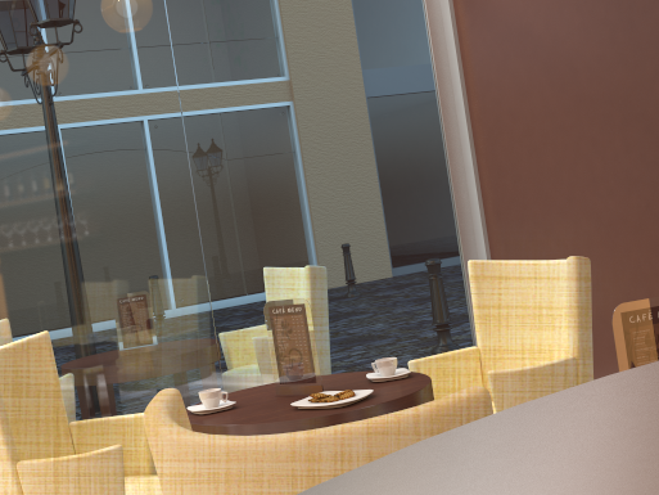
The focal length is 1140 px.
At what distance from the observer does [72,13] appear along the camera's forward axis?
541cm

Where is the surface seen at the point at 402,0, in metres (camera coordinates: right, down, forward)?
(0.40, -1.37, 6.31)

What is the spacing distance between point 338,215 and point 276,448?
4.43 metres

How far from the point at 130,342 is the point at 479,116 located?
230 cm

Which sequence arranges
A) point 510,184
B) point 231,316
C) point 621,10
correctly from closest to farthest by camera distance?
point 621,10, point 231,316, point 510,184

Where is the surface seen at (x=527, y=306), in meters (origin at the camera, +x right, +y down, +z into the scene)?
(0.77, 0.23, 4.49)

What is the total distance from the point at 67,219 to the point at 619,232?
8.61ft

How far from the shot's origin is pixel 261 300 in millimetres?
5819

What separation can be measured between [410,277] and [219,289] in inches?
44.7

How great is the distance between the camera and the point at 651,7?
5.08 metres

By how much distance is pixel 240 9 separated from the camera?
583 centimetres

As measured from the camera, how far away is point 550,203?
5896 millimetres

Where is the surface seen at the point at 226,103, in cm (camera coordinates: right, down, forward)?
(-52, -73, 577)

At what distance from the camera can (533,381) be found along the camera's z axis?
12.8ft

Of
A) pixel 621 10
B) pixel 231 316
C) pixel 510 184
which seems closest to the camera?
pixel 621 10

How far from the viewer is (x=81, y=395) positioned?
5.35m

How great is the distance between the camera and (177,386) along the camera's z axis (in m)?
5.59

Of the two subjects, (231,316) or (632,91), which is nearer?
(632,91)

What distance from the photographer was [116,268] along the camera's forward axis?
5.46 m

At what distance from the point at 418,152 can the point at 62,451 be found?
9.68 feet

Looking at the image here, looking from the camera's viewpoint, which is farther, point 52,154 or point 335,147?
point 335,147

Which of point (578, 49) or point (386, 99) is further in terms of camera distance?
point (386, 99)

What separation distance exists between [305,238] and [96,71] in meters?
1.37
